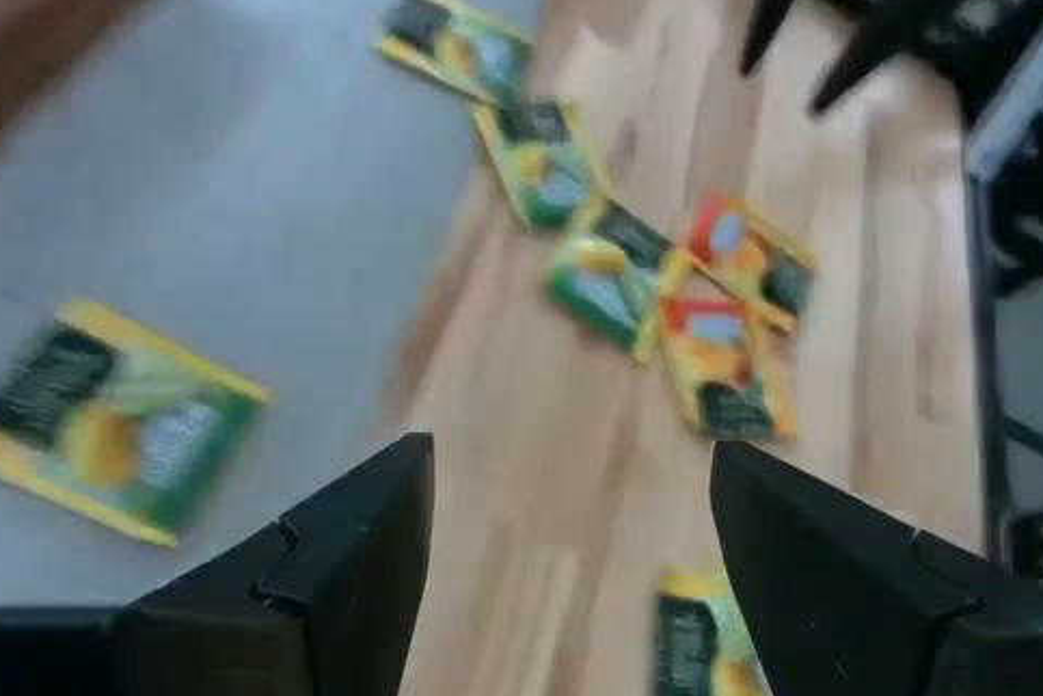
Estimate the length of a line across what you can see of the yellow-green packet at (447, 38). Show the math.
Actual size ≈ 8.0 cm
Edge pixels: (391, 10), (524, 77)
Apparent size = √((524 - 391)² + (77 - 10)²) = 149 px
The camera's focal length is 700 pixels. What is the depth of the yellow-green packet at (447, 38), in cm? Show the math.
Distance from the camera = focal length × actual size / apparent size = 700 × 8.0 / 149 = 37.6 cm
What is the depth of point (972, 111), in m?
0.587
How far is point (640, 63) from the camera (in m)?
0.443
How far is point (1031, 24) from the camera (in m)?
0.539
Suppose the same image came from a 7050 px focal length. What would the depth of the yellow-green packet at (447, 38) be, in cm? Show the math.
Distance from the camera = focal length × actual size / apparent size = 7050 × 8.0 / 149 = 378.5 cm
